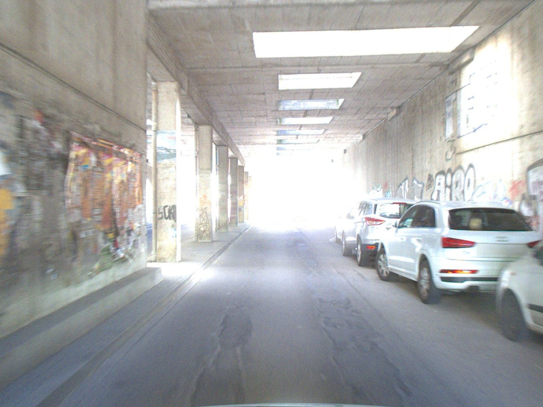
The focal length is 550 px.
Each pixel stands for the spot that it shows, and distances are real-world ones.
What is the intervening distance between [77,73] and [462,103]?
10636mm

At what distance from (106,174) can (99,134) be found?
528 mm

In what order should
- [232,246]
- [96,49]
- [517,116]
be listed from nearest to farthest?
1. [96,49]
2. [517,116]
3. [232,246]

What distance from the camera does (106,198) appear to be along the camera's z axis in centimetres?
743

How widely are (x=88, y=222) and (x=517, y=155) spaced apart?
839cm

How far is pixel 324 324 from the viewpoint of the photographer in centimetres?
712

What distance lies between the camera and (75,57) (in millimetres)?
6252

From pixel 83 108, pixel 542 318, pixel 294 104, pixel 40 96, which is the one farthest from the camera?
pixel 294 104

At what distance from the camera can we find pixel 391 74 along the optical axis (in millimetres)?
15554

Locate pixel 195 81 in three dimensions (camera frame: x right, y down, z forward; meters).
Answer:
(-2.17, -3.33, 15.66)

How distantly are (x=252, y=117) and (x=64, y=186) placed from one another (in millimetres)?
16691

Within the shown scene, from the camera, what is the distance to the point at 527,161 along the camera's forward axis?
10.5 m

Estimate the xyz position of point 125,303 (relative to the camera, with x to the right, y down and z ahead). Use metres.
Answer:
(-1.95, 1.28, 7.35)

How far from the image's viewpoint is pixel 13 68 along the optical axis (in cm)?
475

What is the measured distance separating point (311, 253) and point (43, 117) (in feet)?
40.6

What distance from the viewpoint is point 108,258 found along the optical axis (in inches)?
296

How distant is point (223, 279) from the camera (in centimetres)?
1110

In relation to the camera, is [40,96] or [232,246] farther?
[232,246]

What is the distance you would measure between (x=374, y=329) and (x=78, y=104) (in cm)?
438

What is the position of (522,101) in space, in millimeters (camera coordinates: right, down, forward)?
(4902, -1905, 10684)

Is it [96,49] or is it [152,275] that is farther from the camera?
[152,275]

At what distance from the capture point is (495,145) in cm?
1204

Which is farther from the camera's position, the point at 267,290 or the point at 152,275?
the point at 267,290
